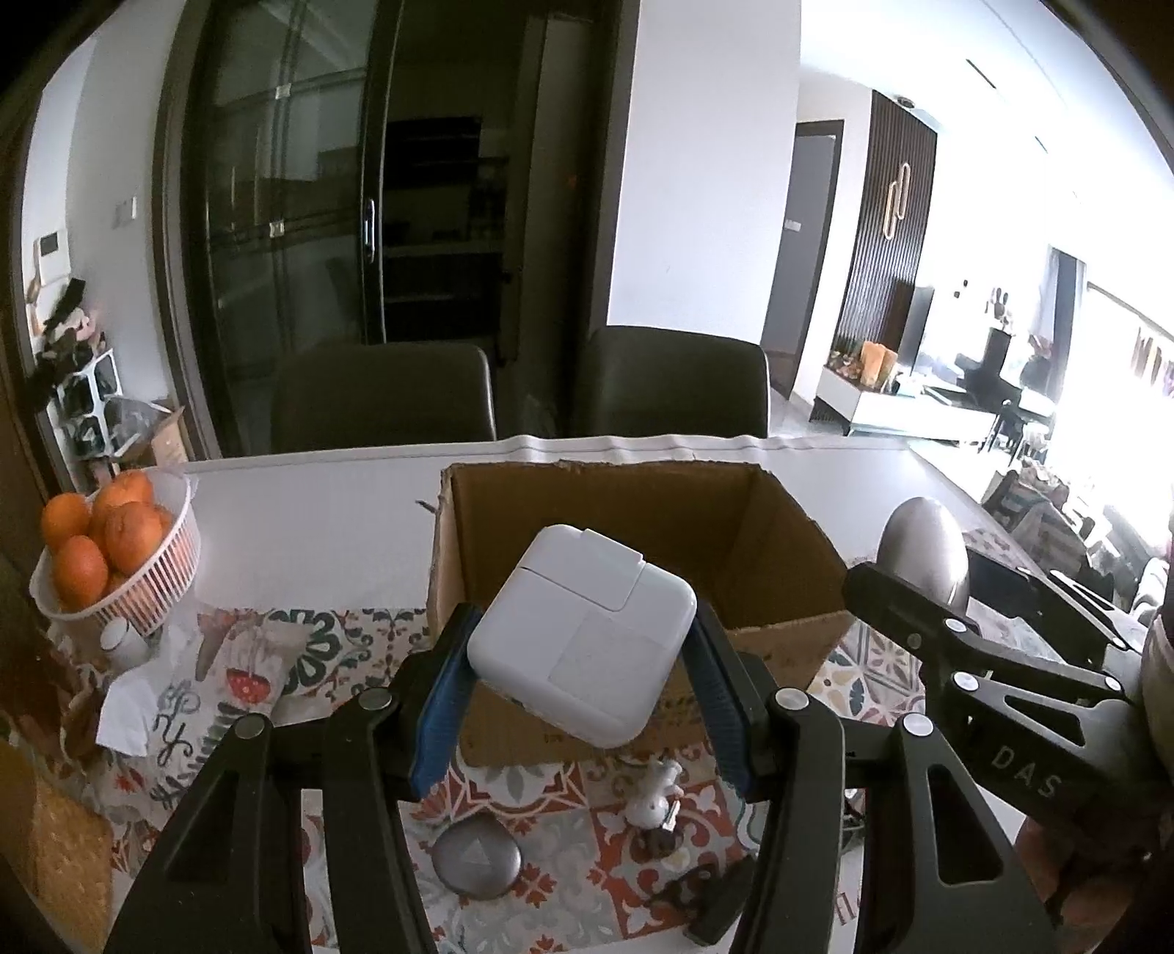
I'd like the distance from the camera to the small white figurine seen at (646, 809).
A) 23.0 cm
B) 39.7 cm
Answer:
A) 23.0 cm
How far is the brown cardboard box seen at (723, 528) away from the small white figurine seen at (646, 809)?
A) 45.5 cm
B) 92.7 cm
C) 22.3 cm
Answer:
C) 22.3 cm
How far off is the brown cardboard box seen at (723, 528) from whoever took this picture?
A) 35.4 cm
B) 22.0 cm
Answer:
A) 35.4 cm
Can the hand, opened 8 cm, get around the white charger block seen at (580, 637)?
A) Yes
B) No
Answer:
A) Yes
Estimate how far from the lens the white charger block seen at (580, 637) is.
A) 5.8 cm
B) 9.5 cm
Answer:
B) 9.5 cm
